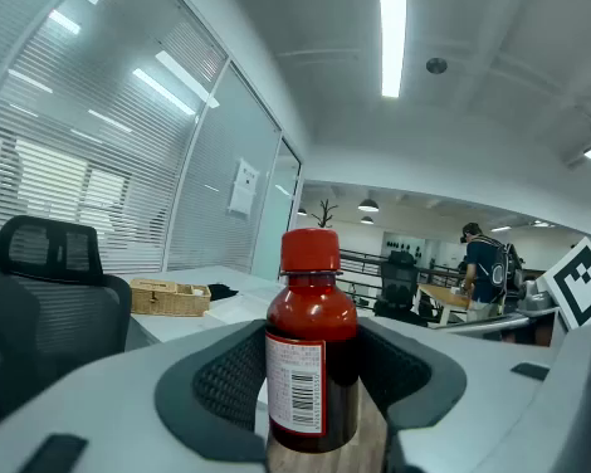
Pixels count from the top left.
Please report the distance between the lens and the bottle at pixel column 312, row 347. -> 76 mm
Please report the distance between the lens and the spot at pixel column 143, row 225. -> 906 mm
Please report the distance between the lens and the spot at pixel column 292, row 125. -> 2303 mm
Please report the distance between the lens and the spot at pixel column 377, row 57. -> 1703 mm
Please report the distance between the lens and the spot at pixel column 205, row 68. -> 948 mm
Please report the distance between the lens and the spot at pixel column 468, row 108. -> 1955 mm
